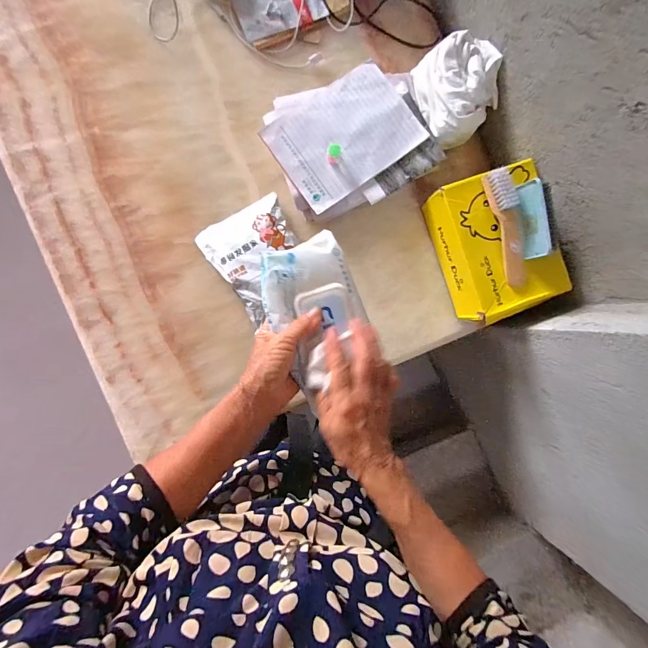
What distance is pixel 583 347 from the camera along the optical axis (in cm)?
55.7

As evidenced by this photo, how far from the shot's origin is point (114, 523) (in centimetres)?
28.8

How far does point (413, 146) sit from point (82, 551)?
2.384 feet

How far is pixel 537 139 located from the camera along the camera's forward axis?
25.12 inches

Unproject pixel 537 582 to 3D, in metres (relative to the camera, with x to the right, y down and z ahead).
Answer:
(0.602, 0.728, 1.010)

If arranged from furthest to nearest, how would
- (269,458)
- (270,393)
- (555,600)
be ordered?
(555,600) → (269,458) → (270,393)

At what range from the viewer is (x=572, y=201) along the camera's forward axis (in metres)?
0.62

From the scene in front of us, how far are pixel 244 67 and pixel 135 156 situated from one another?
268 millimetres

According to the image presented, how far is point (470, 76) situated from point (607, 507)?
820 mm

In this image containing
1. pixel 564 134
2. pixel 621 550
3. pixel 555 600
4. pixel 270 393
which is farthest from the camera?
pixel 555 600

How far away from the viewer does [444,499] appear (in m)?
1.14

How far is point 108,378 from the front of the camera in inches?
26.16

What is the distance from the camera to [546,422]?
0.75m

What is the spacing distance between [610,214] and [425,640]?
25.10 inches

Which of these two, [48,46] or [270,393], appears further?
[48,46]

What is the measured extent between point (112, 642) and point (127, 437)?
21.33 inches

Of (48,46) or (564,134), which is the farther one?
(48,46)

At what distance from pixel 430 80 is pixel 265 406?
0.68m

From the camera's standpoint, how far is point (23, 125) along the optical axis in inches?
25.28

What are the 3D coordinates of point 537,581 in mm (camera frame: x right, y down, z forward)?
(602, 726, 1011)

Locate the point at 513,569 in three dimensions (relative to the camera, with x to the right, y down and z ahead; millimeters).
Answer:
(547, 709, 1036)

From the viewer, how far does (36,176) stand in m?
0.65

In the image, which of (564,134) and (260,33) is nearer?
(564,134)
